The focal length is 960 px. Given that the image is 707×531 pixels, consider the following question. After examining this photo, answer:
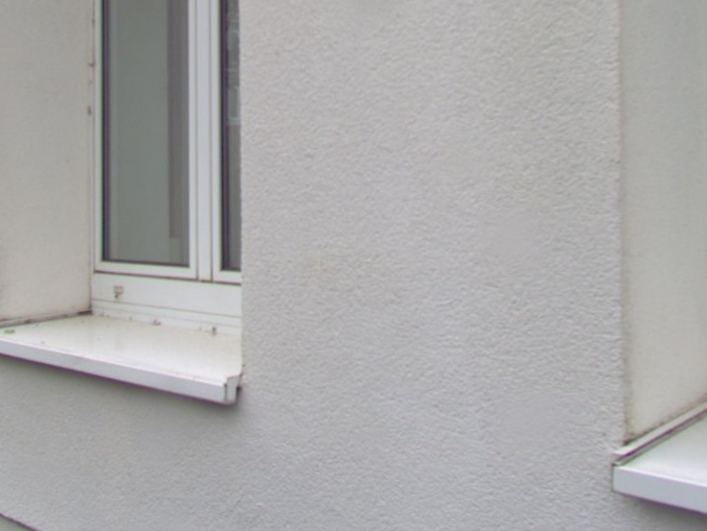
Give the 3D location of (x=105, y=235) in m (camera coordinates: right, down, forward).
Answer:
(-0.82, -0.10, 3.09)

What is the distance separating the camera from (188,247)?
11.6 feet

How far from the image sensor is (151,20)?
3193 mm

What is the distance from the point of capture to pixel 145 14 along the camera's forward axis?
10.7 feet

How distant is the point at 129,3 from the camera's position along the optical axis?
3.16 m

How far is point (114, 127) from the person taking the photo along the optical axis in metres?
3.11

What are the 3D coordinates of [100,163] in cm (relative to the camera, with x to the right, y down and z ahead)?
(-84, -33, 308)

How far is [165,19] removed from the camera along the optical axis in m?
3.42

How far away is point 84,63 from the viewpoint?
3027 mm

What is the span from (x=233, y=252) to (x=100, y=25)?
93cm

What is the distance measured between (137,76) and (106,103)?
14cm

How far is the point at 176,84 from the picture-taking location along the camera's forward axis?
3423 millimetres

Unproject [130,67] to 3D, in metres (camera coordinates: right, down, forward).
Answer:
(-0.75, -0.65, 3.11)

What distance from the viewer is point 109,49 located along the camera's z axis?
9.98 feet
